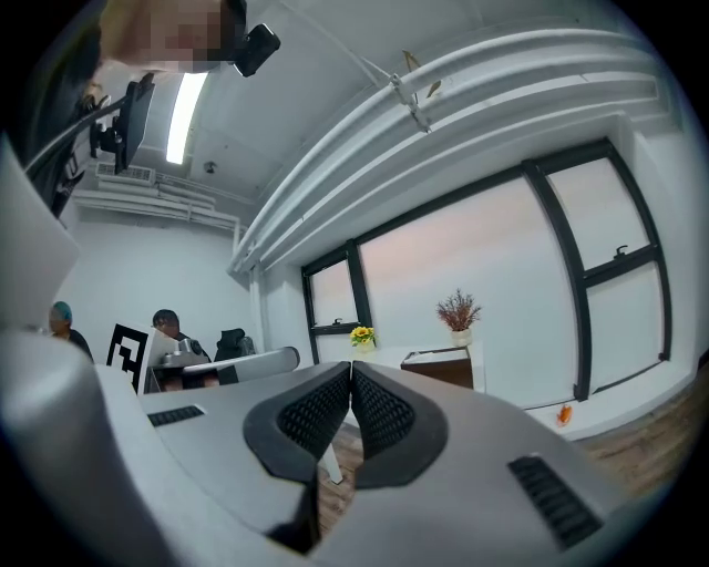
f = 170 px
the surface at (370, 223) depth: 150.6 centimetres
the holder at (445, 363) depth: 40.8 centimetres
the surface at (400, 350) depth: 96.4 centimetres
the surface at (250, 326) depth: 249.0 centimetres
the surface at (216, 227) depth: 240.0 centimetres
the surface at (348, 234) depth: 166.4 centimetres
